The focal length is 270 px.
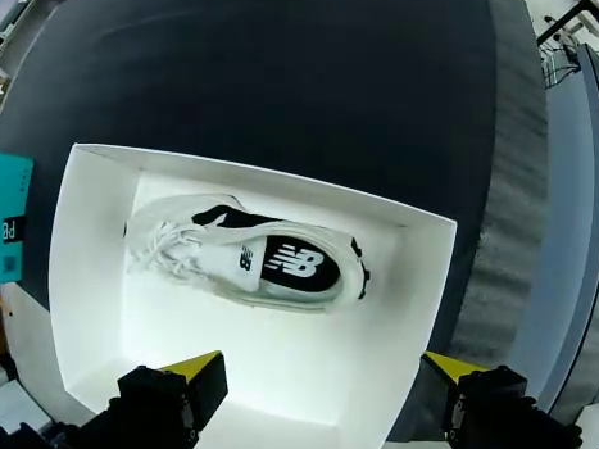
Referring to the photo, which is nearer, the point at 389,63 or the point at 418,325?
the point at 418,325

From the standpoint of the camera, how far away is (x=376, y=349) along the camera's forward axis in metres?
0.274

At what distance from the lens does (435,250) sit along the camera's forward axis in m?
0.196

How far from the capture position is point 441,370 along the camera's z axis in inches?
3.12

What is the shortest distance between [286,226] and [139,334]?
0.299m

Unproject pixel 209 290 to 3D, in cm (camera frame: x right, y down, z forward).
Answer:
(-8.8, 6.2, 24.8)

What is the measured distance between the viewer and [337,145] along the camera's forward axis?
0.325 meters

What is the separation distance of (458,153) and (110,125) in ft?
1.780

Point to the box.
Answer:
(76,273)

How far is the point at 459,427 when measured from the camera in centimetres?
5.6

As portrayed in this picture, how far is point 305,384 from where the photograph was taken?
312 mm

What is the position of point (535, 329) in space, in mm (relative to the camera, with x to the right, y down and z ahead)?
(385, 161, 293)

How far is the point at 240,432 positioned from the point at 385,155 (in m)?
0.400

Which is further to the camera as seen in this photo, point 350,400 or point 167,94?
point 167,94

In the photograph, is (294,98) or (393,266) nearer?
(393,266)

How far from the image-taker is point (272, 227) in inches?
9.59

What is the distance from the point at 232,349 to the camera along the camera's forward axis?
32.3cm

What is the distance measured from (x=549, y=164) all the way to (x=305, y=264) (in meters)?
0.433
